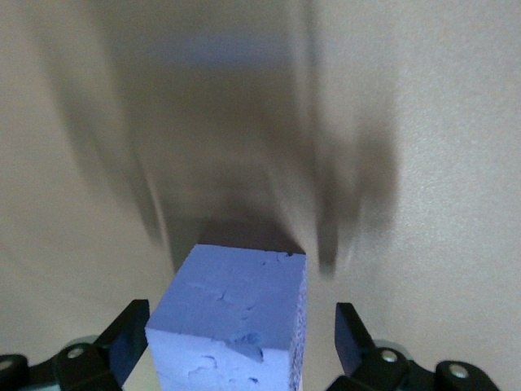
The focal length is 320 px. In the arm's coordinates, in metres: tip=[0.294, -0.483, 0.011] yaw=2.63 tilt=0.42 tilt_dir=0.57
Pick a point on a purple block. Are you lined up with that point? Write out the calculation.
Purple block: pixel (226, 325)
Going straight down, the gripper lands at: (252, 292)
Offset right in the picture: about 0.003 m
Offset up in the picture: about 0.029 m (measured in the arm's xy plane; from this camera angle, the point appears below the landing spot)
Picture right, in the arm's axes = (cos(yaw), sin(yaw)) = (cos(2.63), sin(2.63)) = (-0.872, 0.490)
Picture up, in the arm's axes = (-sin(yaw), cos(yaw)) = (-0.490, -0.872)
Move = offset right * picture right + offset up * picture up = 0.003 * (-0.872, 0.490) + 0.029 * (-0.490, -0.872) = (-0.017, -0.024) m
Target = tip + move = (0.294, -0.483) + (-0.017, -0.024) = (0.277, -0.507) m
Distance to move = sqrt((-0.017)^2 + (-0.024)^2) = 0.029 m
Lined up (within 0.02 m)? 0.029 >= 0.02, so no
